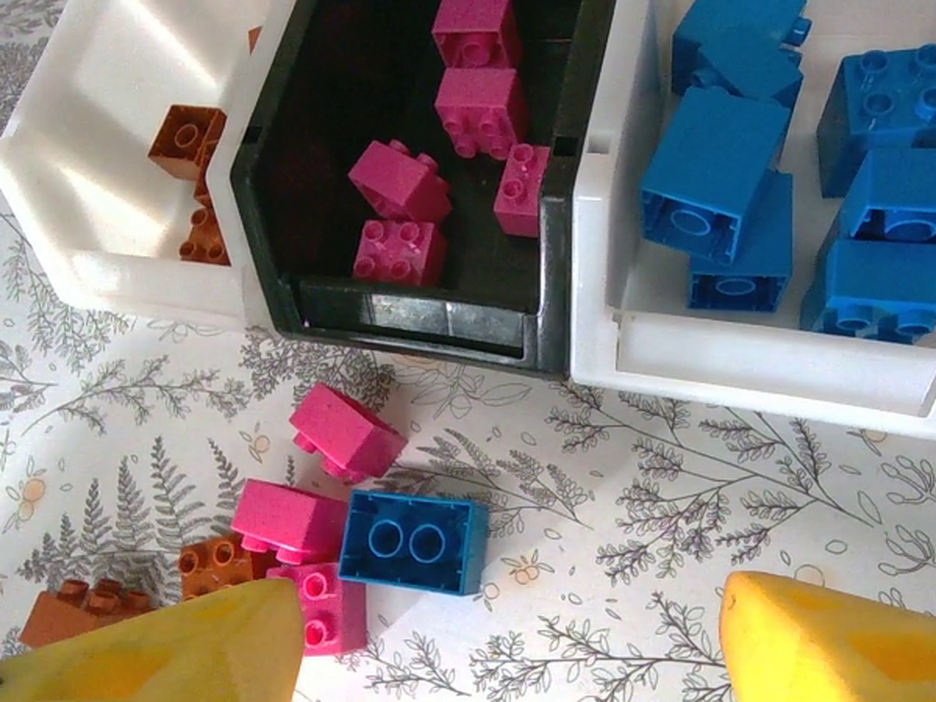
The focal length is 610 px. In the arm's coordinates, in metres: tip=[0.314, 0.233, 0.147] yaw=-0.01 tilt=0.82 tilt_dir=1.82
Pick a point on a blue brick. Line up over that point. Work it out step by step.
Blue brick: at (403, 540)
Spot straight below the gripper: (609, 599)
Gap right in the image ≈ -0.068 m
Gap up in the image ≈ 0.020 m
Image right, in the arm's axes = (cos(yaw), sin(yaw)) = (cos(-0.01), sin(-0.01)) = (1.000, -0.010)
Image up, in the arm's axes = (-sin(yaw), cos(yaw)) = (0.010, 1.000)
Move = gap right × image right + gap up × image up = -0.068 × (1.000, -0.010) + 0.020 × (0.010, 1.000) = (-0.068, 0.021) m
Goal = tip + move = (0.314, 0.233) + (-0.068, 0.021) = (0.246, 0.254) m
Length of the move = √((-0.068)² + 0.021²) = 0.071 m
Lined up before moving (within 0.02 m)? 0.071 ≥ 0.02, so no
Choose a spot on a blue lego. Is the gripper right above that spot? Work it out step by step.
Blue lego: at (716, 152)
Spot straight below the gripper: (609, 599)
Gap right in the image ≈ 0.048 m
Gap up in the image ≈ 0.122 m
Image right, in the arm's axes = (cos(yaw), sin(yaw)) = (cos(-0.01), sin(-0.01)) = (1.000, -0.010)
Image up, in the arm's axes = (-sin(yaw), cos(yaw)) = (0.010, 1.000)
Move = gap right × image right + gap up × image up = 0.048 × (1.000, -0.010) + 0.122 × (0.010, 1.000) = (0.049, 0.122) m
Goal = tip + move = (0.314, 0.233) + (0.049, 0.122) = (0.363, 0.355) m
Length of the move = √(0.049² + 0.122²) = 0.131 m
Lined up (within 0.02 m)? 0.131 ≥ 0.02, so no
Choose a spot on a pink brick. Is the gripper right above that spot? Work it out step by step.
Pink brick: at (480, 105)
Spot straight below the gripper: (609, 599)
Gap right in the image ≈ -0.034 m
Gap up in the image ≈ 0.189 m
Image right, in the arm's axes = (cos(yaw), sin(yaw)) = (cos(-0.01), sin(-0.01)) = (1.000, -0.010)
Image up, in the arm's axes = (-sin(yaw), cos(yaw)) = (0.010, 1.000)
Move = gap right × image right + gap up × image up = -0.034 × (1.000, -0.010) + 0.189 × (0.010, 1.000) = (-0.032, 0.189) m
Goal = tip + move = (0.314, 0.233) + (-0.032, 0.189) = (0.282, 0.422) m
Length of the move = √((-0.032)² + 0.189²) = 0.192 m
Lined up (within 0.02 m)? 0.192 ≥ 0.02, so no
